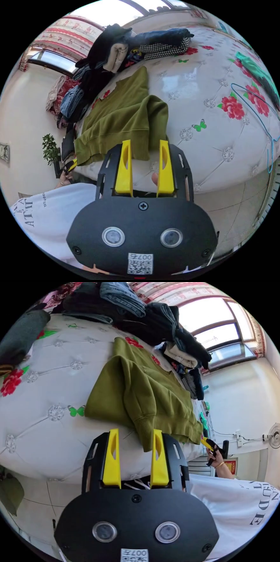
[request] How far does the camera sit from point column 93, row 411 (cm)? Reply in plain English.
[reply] Looking through the camera, point column 93, row 411 is about 18.6 centimeters away.
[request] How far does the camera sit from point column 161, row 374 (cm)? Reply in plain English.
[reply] Looking through the camera, point column 161, row 374 is about 45.5 centimeters away.
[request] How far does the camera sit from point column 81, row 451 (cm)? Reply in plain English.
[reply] Looking through the camera, point column 81, row 451 is about 16.6 centimeters away.
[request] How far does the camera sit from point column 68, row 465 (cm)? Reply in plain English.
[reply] Looking through the camera, point column 68, row 465 is about 13.8 centimeters away.
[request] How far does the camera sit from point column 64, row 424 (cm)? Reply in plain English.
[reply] Looking through the camera, point column 64, row 424 is about 15.4 centimeters away.
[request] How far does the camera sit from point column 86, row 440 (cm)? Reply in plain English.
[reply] Looking through the camera, point column 86, row 440 is about 18.0 centimeters away.
